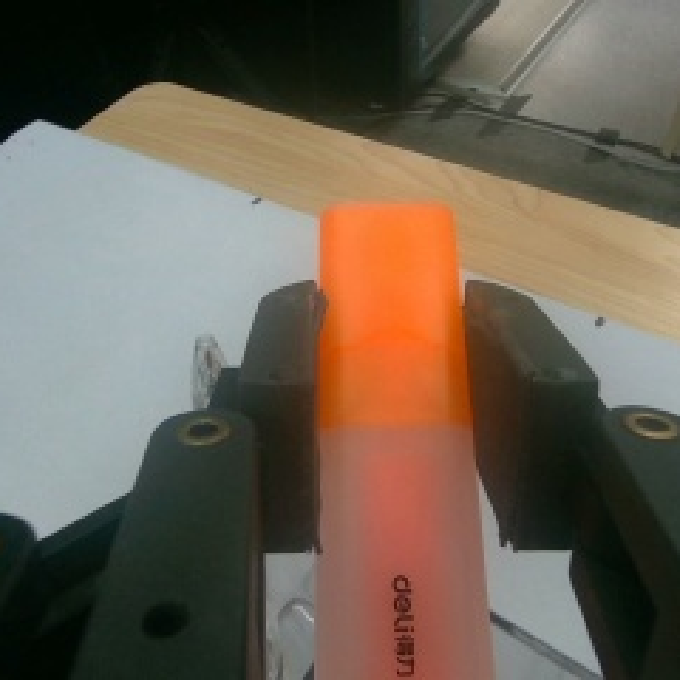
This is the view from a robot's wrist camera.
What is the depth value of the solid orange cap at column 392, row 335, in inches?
roughly 3.4 inches
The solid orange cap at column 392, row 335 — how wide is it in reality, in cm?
roughly 1.9 centimetres
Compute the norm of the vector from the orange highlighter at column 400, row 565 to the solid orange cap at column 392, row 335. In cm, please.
roughly 3.0 centimetres
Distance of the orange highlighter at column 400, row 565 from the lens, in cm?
roughly 7.3 centimetres
